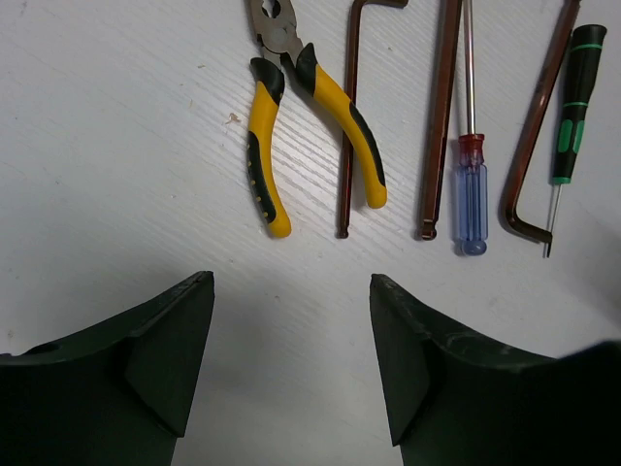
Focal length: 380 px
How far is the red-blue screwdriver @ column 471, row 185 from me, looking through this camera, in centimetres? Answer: roughly 23.2cm
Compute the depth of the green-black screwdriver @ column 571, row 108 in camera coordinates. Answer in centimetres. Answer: roughly 24.2cm
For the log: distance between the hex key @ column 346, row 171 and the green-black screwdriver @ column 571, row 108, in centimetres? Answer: roughly 15.5cm
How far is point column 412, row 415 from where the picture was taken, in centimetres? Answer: roughly 8.7cm
